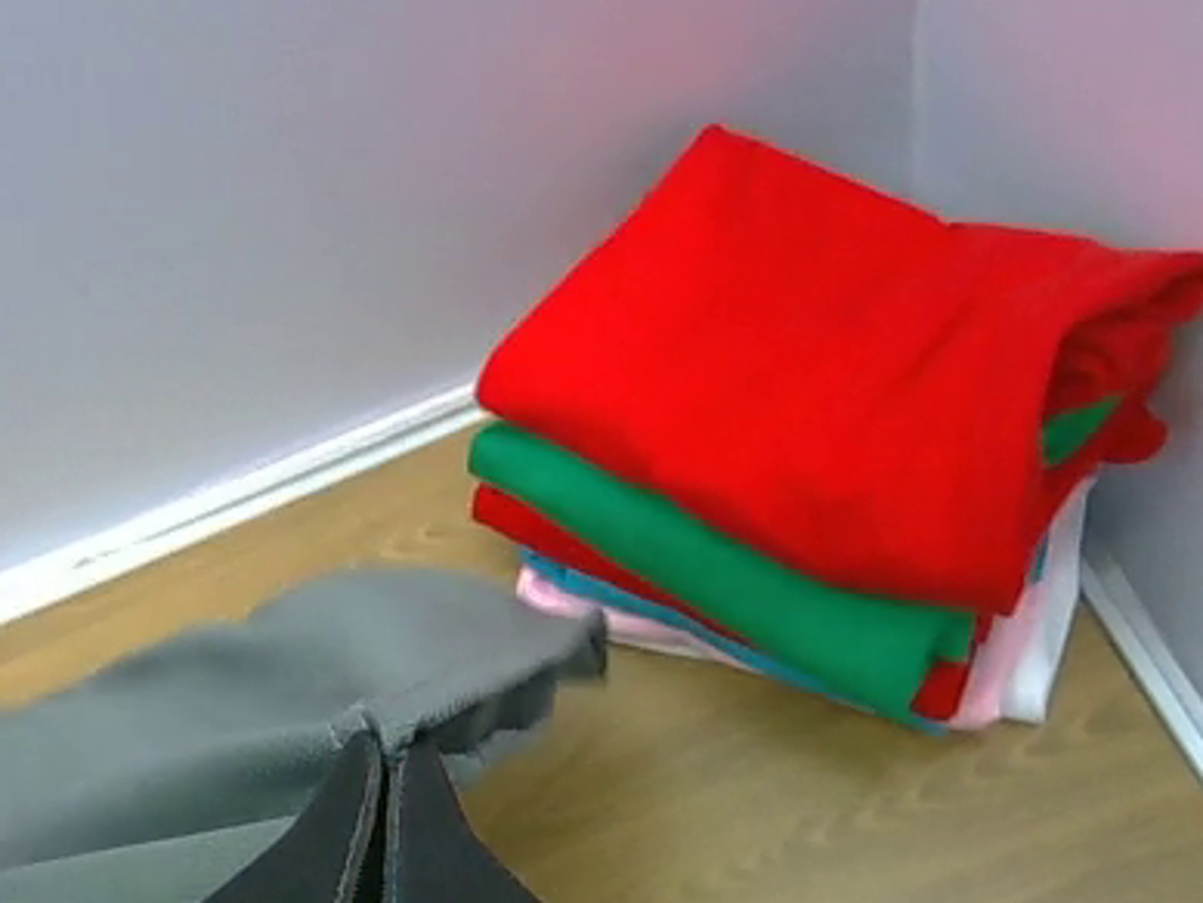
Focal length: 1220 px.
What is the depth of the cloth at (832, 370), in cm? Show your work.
Real size ≈ 27.1 cm
Endpoints: (548, 296), (1152, 454)
Size in pixels = √((1152 − 548)² + (454 − 296)²) = 624 px
Distance from the camera = focal length × real size / size in pixels = 1220 × 27.1 / 624 = 53.0 cm
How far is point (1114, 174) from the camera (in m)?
0.487
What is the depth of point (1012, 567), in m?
0.430
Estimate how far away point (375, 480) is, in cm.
71.4
